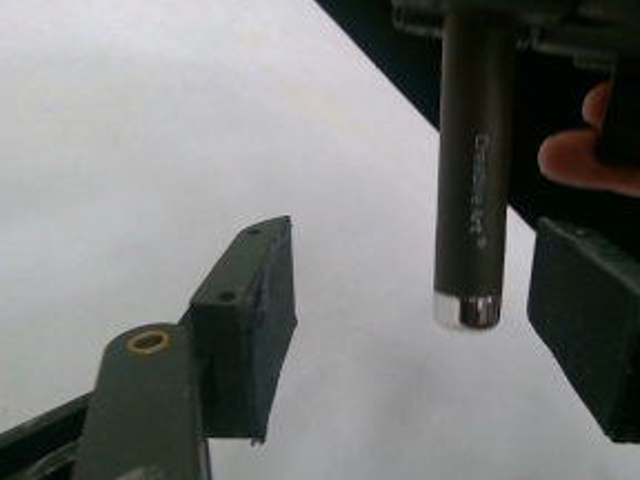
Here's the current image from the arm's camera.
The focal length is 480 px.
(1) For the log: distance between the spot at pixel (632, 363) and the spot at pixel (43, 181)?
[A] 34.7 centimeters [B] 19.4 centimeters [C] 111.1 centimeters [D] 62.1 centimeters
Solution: B
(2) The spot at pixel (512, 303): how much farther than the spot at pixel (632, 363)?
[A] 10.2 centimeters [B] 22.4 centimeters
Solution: B
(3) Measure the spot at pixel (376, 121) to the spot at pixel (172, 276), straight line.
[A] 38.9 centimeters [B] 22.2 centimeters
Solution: B
